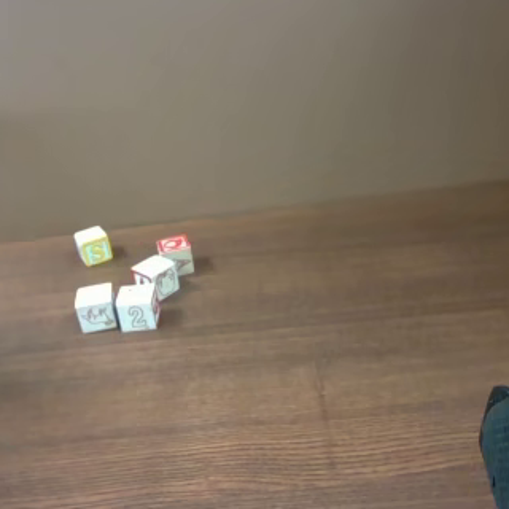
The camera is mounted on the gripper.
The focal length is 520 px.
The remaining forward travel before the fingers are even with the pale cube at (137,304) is twenty-nine centimetres.
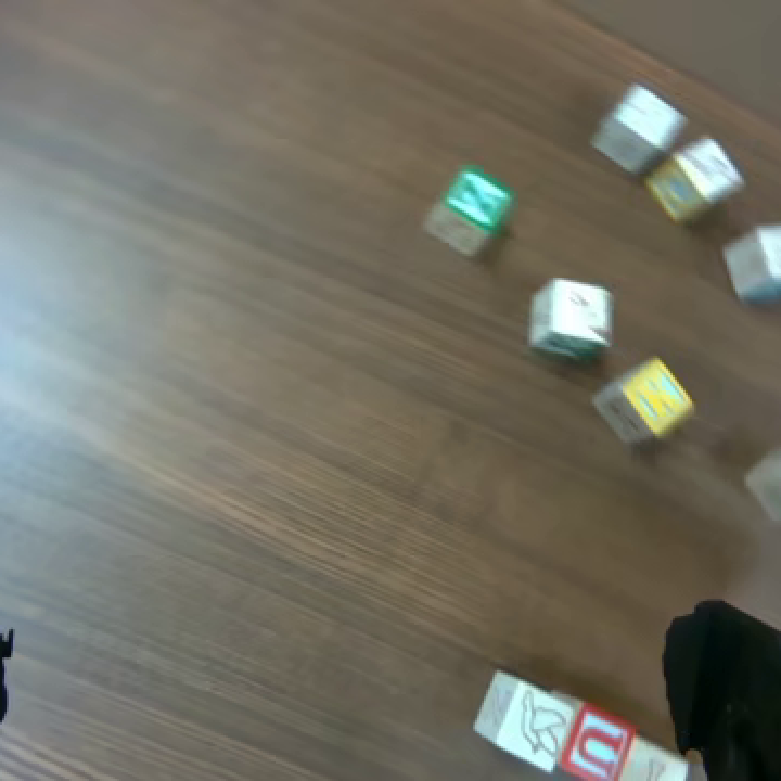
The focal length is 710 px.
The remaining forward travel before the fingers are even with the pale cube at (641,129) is thirty-six centimetres.
